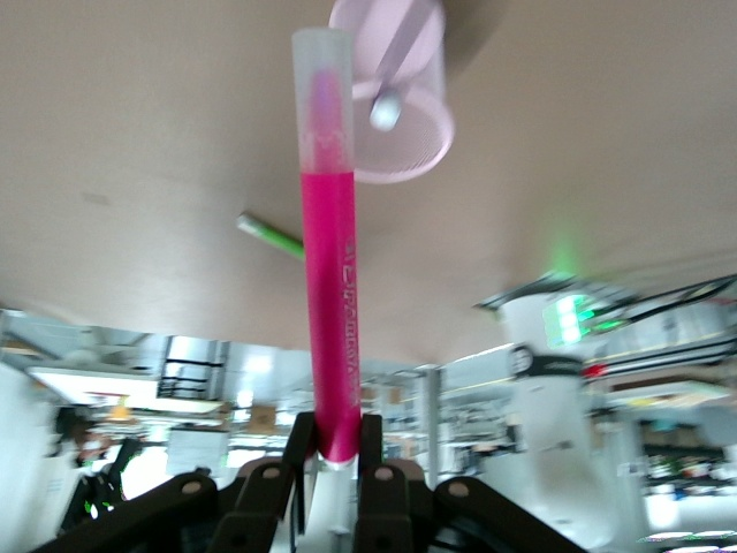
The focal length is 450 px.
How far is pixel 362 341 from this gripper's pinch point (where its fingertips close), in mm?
1013

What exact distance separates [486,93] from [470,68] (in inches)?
1.24

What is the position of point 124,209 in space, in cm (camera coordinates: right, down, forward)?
(-31.6, -8.9, 56.7)

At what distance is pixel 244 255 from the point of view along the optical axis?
2.254ft

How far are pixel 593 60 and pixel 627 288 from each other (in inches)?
21.25

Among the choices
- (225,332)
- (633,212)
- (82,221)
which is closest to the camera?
(633,212)

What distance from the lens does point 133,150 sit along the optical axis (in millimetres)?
456

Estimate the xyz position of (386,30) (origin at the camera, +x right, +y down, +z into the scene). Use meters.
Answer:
(0.009, -0.156, 0.279)

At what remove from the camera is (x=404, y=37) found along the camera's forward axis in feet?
0.92

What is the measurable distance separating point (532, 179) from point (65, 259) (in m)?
0.73

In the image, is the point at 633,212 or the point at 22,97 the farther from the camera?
the point at 633,212

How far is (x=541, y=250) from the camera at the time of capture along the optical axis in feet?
2.10

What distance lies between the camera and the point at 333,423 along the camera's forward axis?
146mm

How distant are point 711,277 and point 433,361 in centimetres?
78.2

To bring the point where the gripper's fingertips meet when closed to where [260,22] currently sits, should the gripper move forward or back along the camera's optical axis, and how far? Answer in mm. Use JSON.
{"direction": "forward", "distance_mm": 153}

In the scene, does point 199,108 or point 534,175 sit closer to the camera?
point 199,108

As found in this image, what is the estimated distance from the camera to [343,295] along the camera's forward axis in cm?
13.7

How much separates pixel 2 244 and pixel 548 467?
0.92 metres

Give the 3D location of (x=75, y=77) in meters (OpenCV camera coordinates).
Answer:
(-0.247, -0.168, 0.369)

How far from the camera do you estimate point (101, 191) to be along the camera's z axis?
0.53 meters

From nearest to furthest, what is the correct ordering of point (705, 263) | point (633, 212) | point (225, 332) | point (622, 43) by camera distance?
point (622, 43) → point (633, 212) → point (705, 263) → point (225, 332)

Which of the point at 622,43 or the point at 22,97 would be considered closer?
the point at 622,43

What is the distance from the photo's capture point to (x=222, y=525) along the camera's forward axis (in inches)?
3.64

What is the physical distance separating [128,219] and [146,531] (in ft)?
1.92

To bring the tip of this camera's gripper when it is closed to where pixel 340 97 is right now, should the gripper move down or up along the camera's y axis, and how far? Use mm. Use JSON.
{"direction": "up", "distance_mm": 109}

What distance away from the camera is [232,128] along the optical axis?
42.1 cm

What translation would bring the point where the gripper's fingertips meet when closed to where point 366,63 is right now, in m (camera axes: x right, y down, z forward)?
(0.008, -0.188, 0.102)
